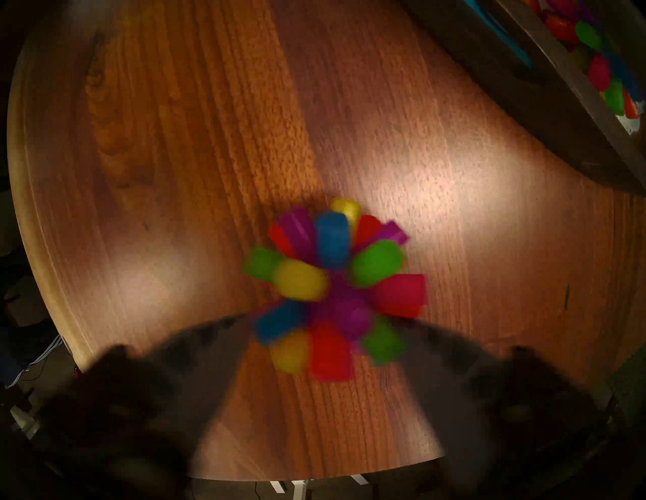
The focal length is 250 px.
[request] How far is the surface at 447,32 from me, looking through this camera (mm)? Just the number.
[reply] 92
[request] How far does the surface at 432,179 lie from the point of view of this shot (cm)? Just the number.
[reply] 12.4
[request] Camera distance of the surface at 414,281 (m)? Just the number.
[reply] 0.089
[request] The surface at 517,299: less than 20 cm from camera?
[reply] yes
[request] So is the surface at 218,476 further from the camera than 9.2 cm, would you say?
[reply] yes
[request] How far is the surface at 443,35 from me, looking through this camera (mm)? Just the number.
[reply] 96
